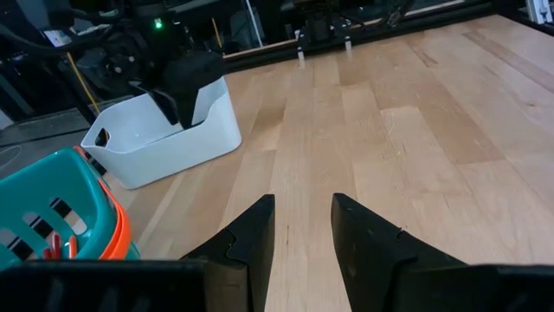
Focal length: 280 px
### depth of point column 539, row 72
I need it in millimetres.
363mm

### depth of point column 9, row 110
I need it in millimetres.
3539mm

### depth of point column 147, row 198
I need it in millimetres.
361mm

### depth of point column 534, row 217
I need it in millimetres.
210mm

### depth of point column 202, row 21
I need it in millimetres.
1016mm

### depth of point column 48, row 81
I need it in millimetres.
3345mm

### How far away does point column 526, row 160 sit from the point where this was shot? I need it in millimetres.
255mm

